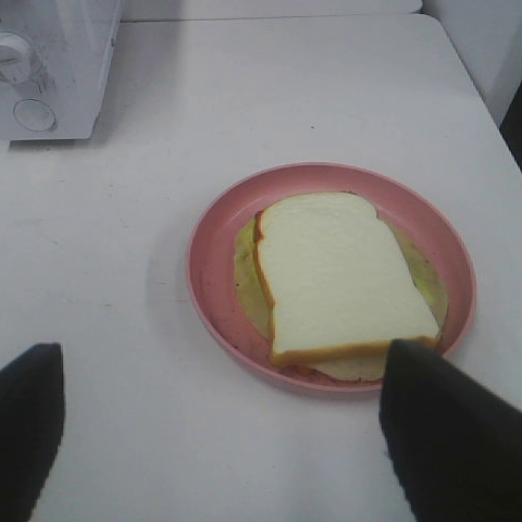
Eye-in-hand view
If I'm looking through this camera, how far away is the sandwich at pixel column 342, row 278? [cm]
36.9 centimeters.
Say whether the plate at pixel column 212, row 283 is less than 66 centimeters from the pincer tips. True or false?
True.
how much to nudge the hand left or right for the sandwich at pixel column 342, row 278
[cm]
Right: 8.6 centimeters.
